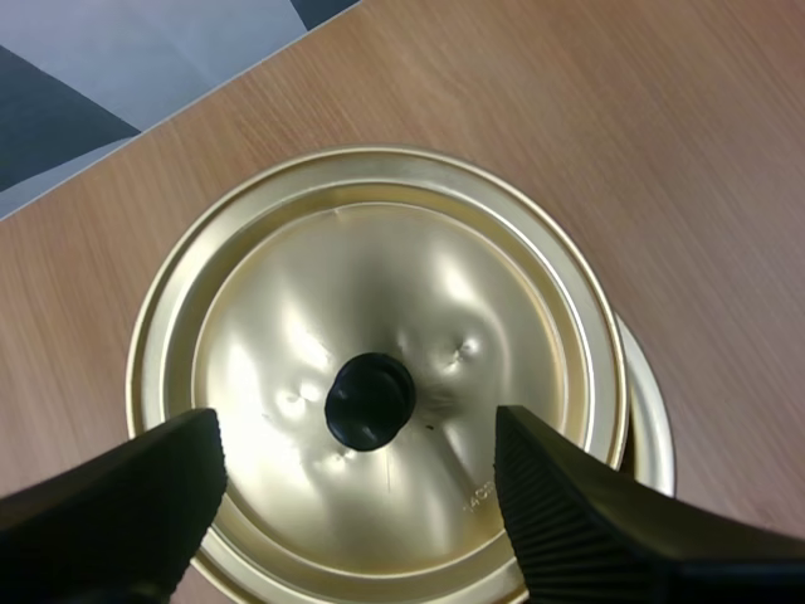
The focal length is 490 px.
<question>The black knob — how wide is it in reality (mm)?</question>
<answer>26</answer>
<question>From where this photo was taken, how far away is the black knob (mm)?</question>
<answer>154</answer>
